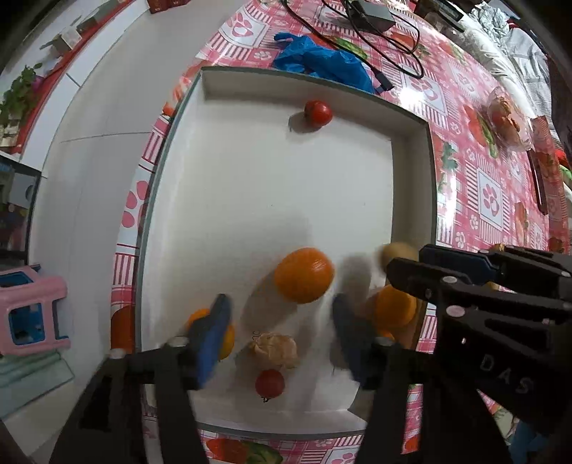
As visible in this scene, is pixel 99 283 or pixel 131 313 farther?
pixel 99 283

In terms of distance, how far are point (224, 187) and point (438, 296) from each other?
6.21 inches

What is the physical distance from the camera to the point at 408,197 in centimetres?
17.6

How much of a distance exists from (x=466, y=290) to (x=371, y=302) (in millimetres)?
114

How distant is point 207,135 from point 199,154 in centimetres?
1.9

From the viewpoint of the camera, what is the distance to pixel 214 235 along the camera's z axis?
0.533ft

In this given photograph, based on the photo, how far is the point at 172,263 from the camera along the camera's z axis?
159 millimetres

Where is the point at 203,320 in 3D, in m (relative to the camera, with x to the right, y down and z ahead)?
(-0.036, 0.036, 0.094)

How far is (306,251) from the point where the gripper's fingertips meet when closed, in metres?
0.034

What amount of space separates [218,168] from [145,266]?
9.4 centimetres

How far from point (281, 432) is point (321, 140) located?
0.821 ft

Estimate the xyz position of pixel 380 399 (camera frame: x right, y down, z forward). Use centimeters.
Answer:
(3.0, 4.7, 4.8)

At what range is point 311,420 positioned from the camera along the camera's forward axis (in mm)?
150

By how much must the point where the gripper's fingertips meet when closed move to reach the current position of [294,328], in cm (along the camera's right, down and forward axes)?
(1.1, 3.2, 3.3)

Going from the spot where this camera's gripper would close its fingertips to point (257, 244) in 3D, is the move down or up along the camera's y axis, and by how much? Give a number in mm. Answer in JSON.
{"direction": "up", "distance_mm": 34}

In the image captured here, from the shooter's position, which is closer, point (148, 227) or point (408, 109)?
point (148, 227)

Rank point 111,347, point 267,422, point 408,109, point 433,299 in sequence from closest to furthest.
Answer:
point 433,299, point 111,347, point 267,422, point 408,109

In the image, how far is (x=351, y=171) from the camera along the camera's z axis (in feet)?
0.568

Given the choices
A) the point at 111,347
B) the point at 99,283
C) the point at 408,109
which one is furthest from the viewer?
the point at 99,283

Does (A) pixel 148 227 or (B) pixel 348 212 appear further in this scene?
(B) pixel 348 212

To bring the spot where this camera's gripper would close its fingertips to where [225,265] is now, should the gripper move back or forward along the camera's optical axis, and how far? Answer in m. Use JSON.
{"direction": "forward", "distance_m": 0.031}

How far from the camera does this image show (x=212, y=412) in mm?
143

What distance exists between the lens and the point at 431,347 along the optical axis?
6.83 inches

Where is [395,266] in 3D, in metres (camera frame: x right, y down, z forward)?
(0.067, 0.013, 0.116)

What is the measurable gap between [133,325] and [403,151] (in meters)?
0.290

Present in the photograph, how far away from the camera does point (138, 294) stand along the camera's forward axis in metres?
0.125

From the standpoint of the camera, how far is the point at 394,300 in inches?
5.65
